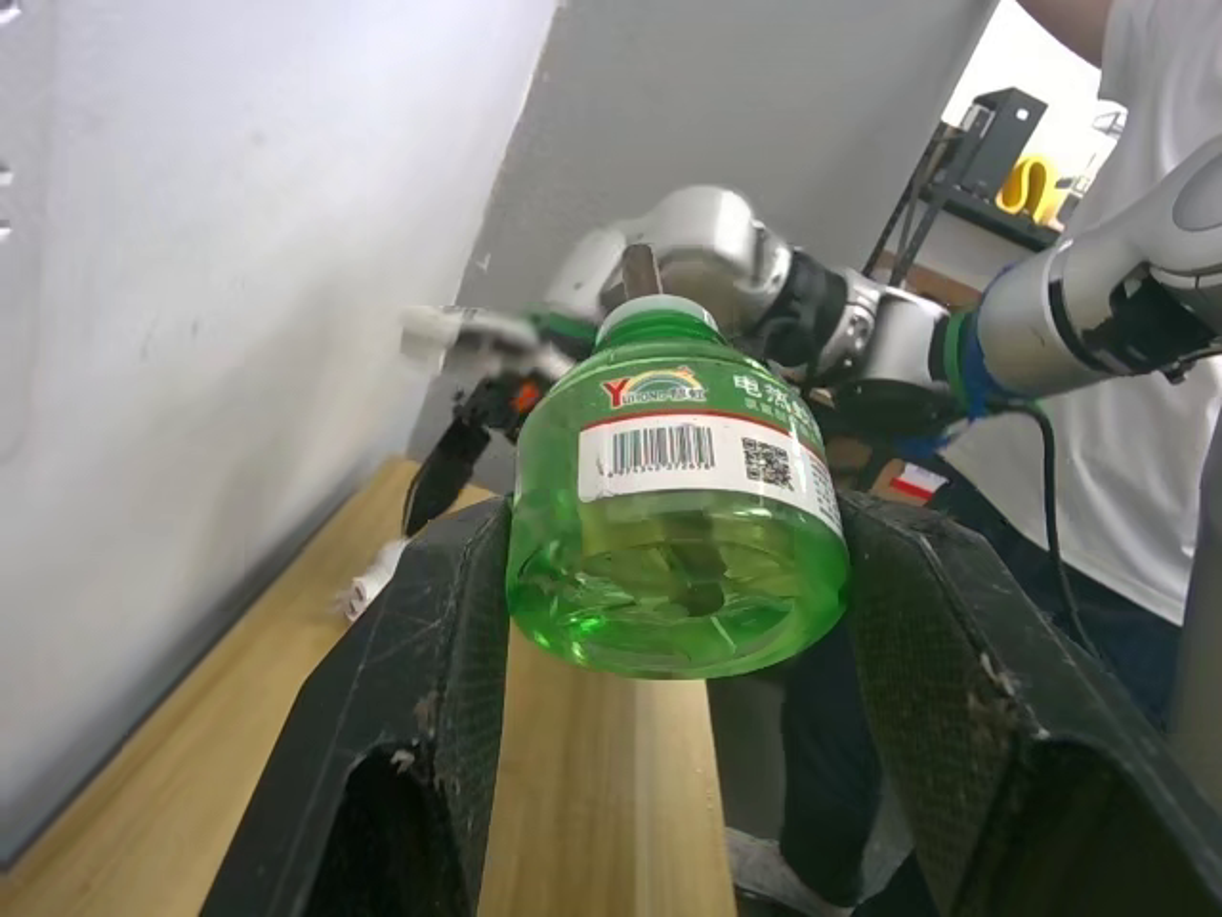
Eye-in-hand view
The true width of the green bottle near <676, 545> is 4cm.
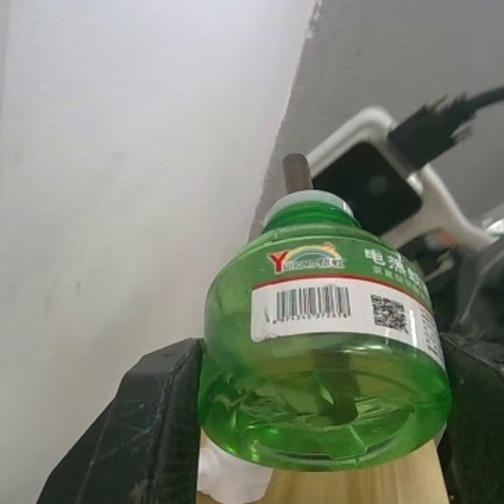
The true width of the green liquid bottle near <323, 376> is 4cm.
